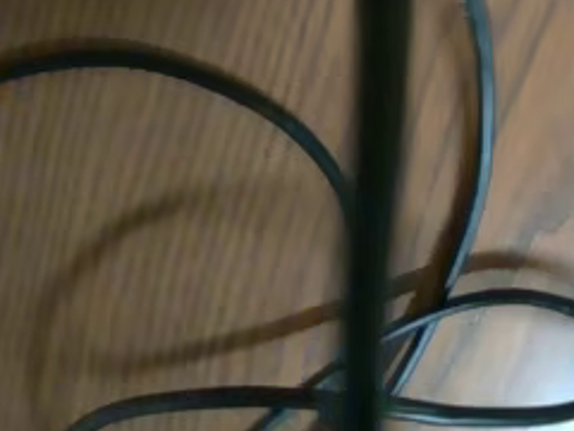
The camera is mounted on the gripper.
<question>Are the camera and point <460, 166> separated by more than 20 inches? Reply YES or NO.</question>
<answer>NO</answer>
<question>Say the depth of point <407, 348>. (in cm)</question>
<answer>~21.6 centimeters</answer>
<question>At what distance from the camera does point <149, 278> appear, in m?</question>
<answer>~0.223 meters</answer>
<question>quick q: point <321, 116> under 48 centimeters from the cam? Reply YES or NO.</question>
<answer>YES</answer>
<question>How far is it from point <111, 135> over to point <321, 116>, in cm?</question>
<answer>~5.7 centimeters</answer>
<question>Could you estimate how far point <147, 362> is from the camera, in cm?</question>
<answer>~22.7 centimeters</answer>
